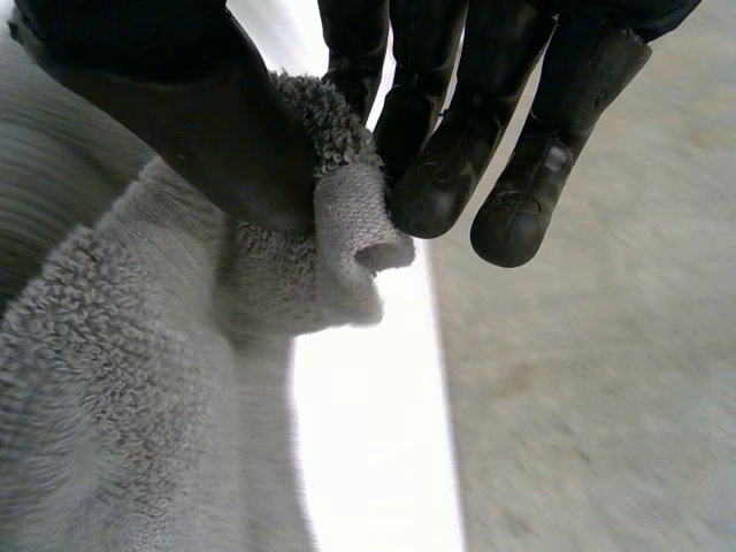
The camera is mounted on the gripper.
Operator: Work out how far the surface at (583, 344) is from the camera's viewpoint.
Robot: 60.6 centimeters
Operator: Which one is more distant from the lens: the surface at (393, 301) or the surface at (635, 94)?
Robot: the surface at (635, 94)
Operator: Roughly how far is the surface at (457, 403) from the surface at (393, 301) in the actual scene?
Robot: 21.1 centimeters
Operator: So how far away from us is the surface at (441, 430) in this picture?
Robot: 60.3 centimeters
